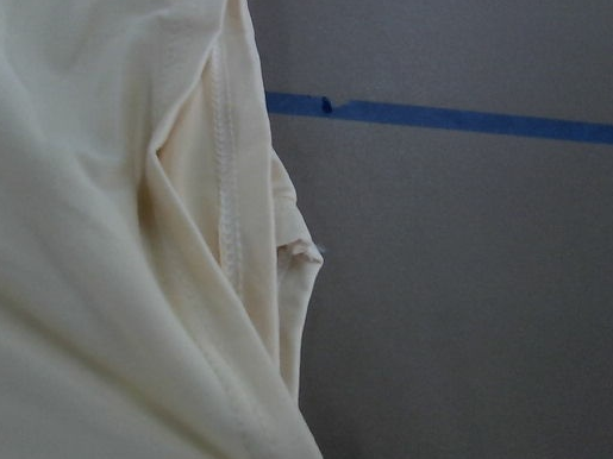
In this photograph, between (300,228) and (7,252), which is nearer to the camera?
(7,252)

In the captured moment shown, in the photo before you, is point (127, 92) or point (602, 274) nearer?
point (127, 92)

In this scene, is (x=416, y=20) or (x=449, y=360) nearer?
(x=449, y=360)

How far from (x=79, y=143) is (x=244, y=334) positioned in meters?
0.089

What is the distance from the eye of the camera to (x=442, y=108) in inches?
9.41

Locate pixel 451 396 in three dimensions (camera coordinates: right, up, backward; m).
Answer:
(0.051, -0.059, -0.196)

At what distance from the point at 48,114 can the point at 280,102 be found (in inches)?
3.52

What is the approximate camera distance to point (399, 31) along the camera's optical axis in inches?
9.87

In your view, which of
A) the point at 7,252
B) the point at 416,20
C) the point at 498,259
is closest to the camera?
the point at 7,252

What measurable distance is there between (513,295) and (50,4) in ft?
0.699

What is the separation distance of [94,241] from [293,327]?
0.072 meters

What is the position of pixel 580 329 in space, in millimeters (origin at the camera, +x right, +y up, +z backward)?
(103, -38, -213)

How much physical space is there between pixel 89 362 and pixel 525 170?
0.603 ft

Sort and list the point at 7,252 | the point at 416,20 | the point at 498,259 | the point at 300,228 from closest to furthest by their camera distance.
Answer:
the point at 7,252 < the point at 300,228 < the point at 498,259 < the point at 416,20

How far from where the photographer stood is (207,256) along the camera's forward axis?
7.16 inches

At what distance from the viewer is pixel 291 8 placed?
246 millimetres

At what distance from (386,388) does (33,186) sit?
0.137 m

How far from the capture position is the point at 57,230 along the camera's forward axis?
17.2 cm

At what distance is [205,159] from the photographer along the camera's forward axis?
0.655 ft

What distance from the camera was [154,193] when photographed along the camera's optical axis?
0.188m

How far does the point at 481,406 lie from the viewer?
0.645 ft

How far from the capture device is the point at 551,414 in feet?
0.654

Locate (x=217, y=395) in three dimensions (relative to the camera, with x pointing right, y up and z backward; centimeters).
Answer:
(-2.7, -5.0, -16.6)
